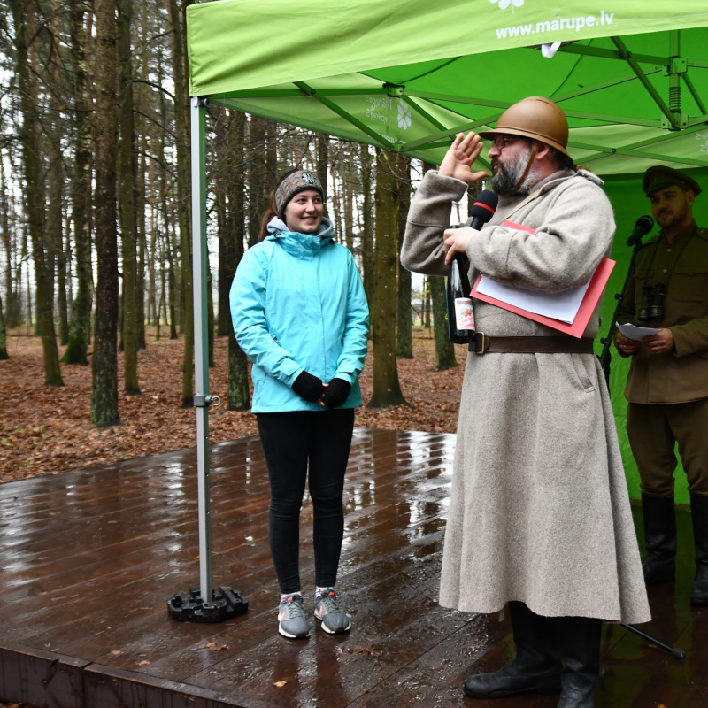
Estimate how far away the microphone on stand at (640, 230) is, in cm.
356.7
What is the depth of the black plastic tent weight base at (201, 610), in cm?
326.2
